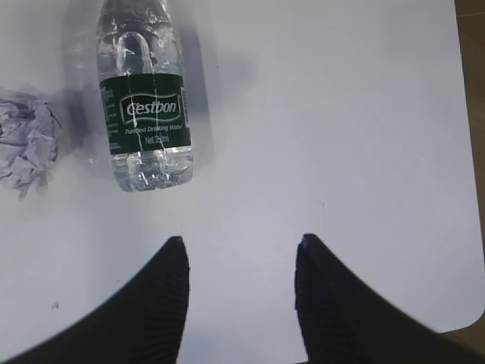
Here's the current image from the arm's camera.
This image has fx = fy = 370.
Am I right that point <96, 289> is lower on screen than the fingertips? Yes.
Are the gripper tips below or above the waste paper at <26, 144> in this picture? Below.
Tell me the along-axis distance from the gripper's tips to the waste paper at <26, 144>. 153 millimetres.
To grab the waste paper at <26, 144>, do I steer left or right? Left.
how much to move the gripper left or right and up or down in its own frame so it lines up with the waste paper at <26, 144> 148 millimetres left, then 21 millimetres down.
